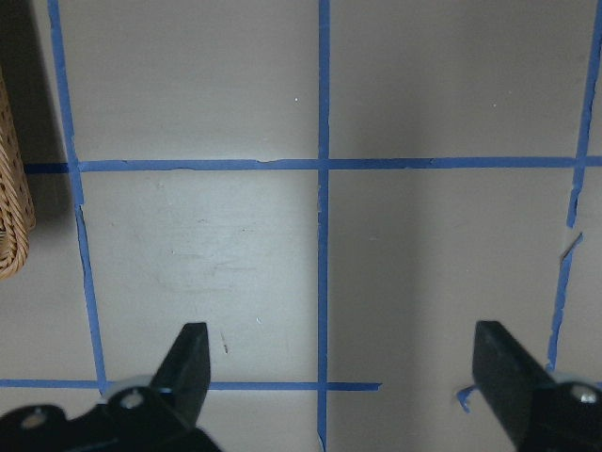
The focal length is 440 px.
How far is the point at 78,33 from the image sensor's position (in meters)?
0.396

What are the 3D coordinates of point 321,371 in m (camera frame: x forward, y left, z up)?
(0.475, -0.014, -0.159)

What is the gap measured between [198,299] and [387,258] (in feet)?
0.655

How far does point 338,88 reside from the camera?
0.403 m

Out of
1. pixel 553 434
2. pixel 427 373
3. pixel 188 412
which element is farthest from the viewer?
pixel 427 373

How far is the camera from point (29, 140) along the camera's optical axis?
0.421 meters

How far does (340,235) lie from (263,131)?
0.125 meters

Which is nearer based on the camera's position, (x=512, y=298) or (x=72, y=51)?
(x=72, y=51)

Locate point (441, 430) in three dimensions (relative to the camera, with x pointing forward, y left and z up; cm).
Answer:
(49.0, -14.8, -23.0)

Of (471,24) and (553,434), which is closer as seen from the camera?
(553,434)

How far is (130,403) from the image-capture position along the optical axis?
9.6 centimetres

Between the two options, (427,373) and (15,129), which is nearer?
(15,129)

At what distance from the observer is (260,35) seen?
0.393 meters

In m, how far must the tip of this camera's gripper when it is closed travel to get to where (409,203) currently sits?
0.288

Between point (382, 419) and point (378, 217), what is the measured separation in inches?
9.10

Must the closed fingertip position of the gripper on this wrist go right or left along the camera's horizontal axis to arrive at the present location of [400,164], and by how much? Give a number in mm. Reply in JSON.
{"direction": "right", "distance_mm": 76}

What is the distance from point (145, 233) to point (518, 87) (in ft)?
1.250

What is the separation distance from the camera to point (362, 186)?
425 millimetres

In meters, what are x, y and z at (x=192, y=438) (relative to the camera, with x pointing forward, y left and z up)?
(0.079, 0.021, -0.038)

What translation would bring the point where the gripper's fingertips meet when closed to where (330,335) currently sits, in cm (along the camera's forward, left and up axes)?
(30.5, -1.2, -7.9)

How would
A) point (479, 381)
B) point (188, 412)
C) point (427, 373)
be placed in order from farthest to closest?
point (427, 373) > point (479, 381) > point (188, 412)

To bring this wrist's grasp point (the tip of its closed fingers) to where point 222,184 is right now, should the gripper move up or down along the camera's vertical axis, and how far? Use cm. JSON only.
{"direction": "up", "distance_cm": 7.8}

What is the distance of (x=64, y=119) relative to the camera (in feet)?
1.362

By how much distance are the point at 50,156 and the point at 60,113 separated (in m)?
0.044

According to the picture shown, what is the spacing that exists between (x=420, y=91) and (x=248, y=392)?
358 mm

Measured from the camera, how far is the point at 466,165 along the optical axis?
16.43 inches

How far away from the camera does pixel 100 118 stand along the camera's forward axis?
1.359 feet
